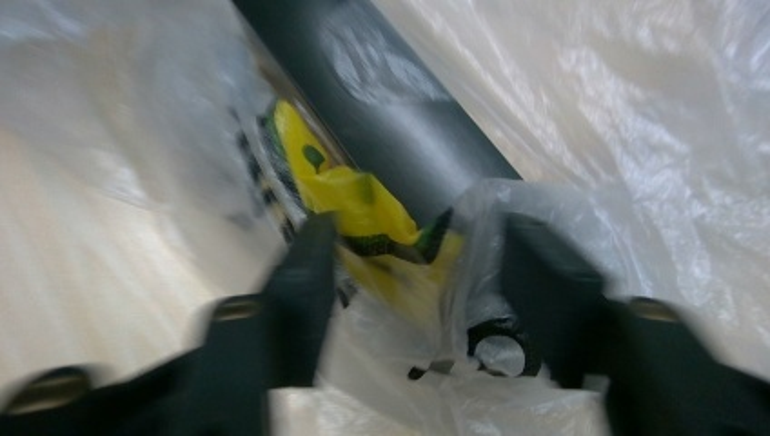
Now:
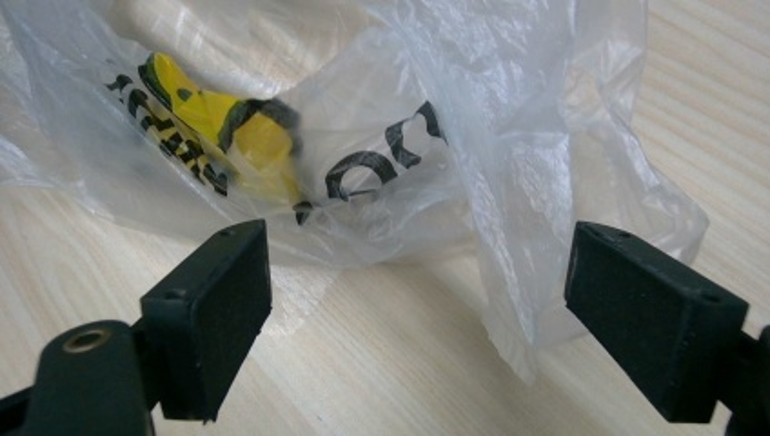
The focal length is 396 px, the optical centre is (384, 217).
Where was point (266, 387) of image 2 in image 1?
out of view
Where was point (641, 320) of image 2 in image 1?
on the gripper
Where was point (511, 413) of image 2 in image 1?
out of view
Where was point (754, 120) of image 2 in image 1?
out of view
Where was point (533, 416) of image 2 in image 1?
out of view
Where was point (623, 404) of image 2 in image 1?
out of view
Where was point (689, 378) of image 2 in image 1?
on the gripper
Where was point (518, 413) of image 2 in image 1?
out of view
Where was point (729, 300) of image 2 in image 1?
on the gripper
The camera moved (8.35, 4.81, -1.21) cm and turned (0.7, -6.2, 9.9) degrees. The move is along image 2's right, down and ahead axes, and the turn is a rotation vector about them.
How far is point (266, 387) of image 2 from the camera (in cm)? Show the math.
Match in image 1: out of view, so can't triangulate
Depth by eye: about 16.8 cm
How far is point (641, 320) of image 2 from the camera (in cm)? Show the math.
Match in image 1: it moves with the camera, so can't triangulate
Depth by eye: about 7.3 cm
